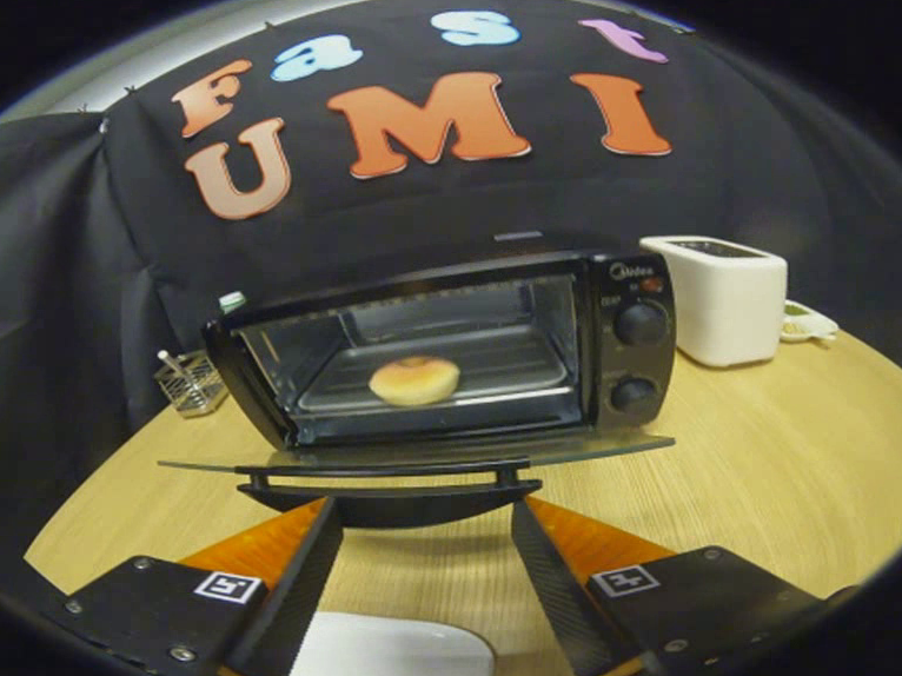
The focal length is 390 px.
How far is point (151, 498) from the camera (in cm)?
34.5
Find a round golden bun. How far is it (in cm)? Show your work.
Location: (416, 382)
Edge pixels: (370, 380), (458, 380)
Apparent span = 458 - 370 = 88 px
Real span ~ 7.0 cm
Distance from the camera = focal length * real span / apparent span = 390 * 7.0 / 88 = 31.0 cm
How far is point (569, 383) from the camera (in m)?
0.28
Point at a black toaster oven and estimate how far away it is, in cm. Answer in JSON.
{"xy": [541, 376], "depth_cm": 30.1}
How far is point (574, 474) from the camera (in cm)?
26.4
